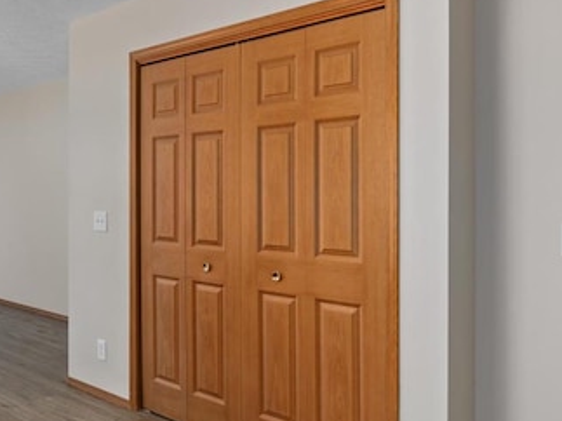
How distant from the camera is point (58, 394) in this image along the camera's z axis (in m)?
3.60

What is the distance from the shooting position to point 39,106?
5.83 meters

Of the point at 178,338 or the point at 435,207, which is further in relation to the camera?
the point at 178,338

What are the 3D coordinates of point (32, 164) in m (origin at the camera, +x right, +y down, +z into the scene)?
(-2.66, -0.49, 5.92)

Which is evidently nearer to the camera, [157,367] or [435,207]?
[435,207]

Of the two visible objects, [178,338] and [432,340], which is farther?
[178,338]

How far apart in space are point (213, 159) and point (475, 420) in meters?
1.68

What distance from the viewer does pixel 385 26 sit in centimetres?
244

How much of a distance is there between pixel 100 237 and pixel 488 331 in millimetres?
2253

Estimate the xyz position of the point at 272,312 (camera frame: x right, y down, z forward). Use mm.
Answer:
(-50, 485, 2797)

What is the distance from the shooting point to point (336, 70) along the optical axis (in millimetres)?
2571

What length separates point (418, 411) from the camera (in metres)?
2.37

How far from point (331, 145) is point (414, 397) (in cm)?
108

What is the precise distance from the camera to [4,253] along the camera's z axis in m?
6.31

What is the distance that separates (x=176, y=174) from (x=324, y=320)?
1.16 m

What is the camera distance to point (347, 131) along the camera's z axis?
2.55 m

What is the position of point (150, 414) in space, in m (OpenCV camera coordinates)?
(-0.76, 1.18, 3.30)

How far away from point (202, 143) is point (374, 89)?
1.00 meters

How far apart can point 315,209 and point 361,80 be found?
1.93ft

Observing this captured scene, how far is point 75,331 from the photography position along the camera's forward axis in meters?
3.72

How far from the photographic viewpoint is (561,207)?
93.3 inches
